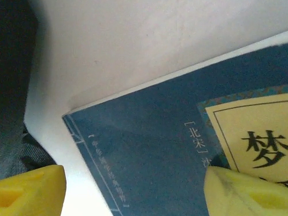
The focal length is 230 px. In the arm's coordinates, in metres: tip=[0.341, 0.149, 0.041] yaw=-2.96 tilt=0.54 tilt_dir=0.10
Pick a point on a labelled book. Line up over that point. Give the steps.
Labelled book: at (168, 147)
Spot straight below the gripper: (154, 153)
Offset right in the image ~ 0.007 m
Offset up in the image ~ 0.006 m
Image right, in the arm's axes = (cos(yaw), sin(yaw)) = (cos(-2.96), sin(-2.96)) = (-0.984, -0.181)
Image up, in the arm's axes = (-sin(yaw), cos(yaw)) = (0.181, -0.984)
Move = offset right * image right + offset up * image up = 0.007 * (-0.984, -0.181) + 0.006 * (0.181, -0.984) = (-0.006, -0.007) m
Goal = tip + move = (0.341, 0.149) + (-0.006, -0.007) = (0.335, 0.142) m
Distance to move = sqrt((-0.006)**2 + (-0.007)**2) = 0.009 m
Lined up before the move (within 0.02 m)? 0.009 < 0.02, so yes
